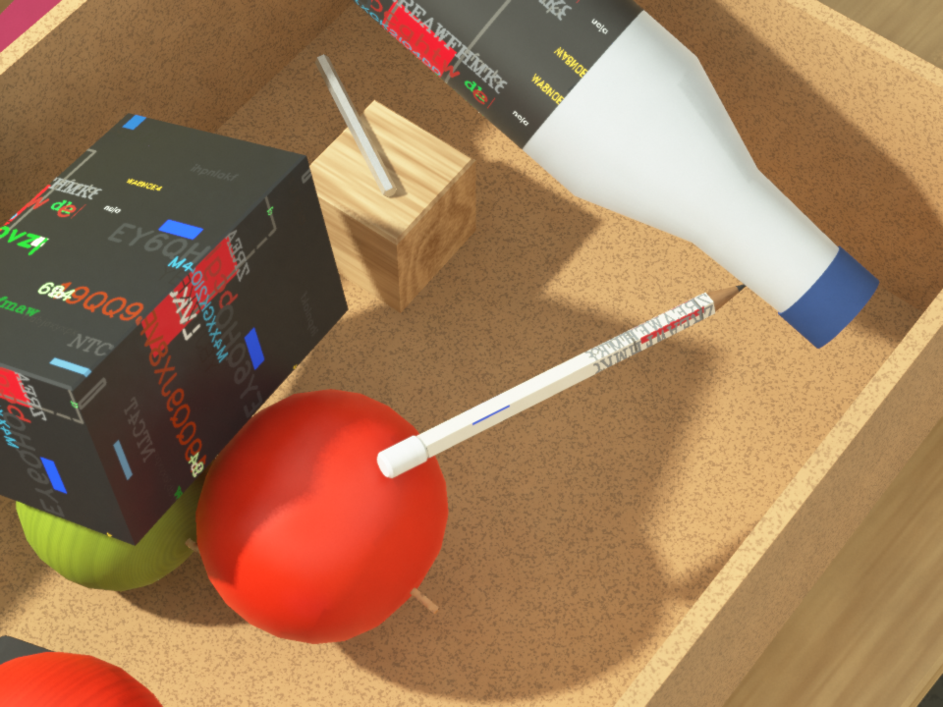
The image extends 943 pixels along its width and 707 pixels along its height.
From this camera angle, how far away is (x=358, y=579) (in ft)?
1.985

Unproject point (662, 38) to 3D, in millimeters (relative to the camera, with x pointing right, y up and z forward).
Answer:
(61, 100, 631)

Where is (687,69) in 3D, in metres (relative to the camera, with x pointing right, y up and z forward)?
(0.068, 0.090, 0.628)

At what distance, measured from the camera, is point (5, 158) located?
678 millimetres

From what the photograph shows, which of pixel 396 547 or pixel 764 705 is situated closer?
pixel 396 547

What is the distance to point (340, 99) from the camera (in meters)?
0.729

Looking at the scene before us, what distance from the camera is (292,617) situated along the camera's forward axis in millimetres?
611

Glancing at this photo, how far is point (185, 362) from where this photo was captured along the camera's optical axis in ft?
1.938

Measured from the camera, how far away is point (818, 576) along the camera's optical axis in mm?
683

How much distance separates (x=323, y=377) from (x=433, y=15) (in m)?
0.160

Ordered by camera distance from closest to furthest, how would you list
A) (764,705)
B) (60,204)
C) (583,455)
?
(60,204), (764,705), (583,455)

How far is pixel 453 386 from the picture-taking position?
2.373ft

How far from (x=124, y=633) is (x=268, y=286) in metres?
0.140

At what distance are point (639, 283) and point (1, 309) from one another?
0.260m

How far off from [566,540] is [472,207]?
5.30 inches

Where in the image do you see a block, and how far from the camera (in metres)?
[402,222], 0.704 metres

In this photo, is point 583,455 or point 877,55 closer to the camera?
point 877,55

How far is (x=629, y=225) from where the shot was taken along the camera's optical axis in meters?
0.761
